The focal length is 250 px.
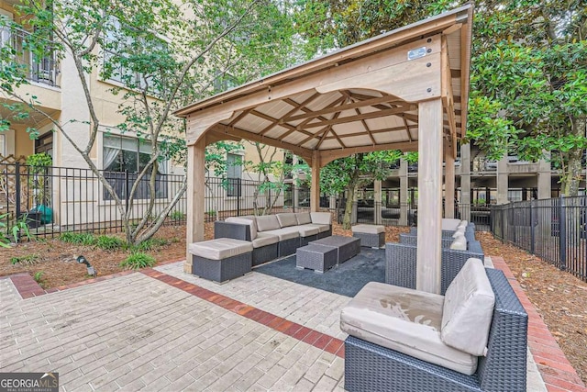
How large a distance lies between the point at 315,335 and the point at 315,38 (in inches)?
368

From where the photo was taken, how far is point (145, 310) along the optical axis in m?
3.21

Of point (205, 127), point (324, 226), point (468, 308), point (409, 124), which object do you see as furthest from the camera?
point (324, 226)

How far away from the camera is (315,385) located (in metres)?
2.03

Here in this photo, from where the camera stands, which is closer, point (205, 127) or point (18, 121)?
point (205, 127)

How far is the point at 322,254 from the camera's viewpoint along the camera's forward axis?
184 inches

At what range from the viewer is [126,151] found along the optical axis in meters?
9.02

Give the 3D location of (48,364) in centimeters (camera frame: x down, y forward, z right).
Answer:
(148, 221, -215)

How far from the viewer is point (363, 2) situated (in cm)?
754

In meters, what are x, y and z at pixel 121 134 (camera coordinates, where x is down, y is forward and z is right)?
(-2.11, 8.66, -5.90)

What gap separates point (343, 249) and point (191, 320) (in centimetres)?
329

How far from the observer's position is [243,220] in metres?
5.23

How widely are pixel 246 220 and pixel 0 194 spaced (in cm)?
904

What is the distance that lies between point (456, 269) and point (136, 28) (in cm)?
807

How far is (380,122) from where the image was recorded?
245 inches

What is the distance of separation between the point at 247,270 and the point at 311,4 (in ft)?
27.1

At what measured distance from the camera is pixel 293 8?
25.8 feet

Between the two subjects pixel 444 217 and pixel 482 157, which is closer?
pixel 444 217

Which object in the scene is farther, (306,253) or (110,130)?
(110,130)

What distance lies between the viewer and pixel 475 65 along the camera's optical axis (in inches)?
260

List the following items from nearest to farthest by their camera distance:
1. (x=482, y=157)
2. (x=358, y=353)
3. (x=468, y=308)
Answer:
1. (x=468, y=308)
2. (x=358, y=353)
3. (x=482, y=157)

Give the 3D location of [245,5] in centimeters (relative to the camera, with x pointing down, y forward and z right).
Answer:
(-493, 651, -124)

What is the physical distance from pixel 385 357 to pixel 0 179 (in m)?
9.20
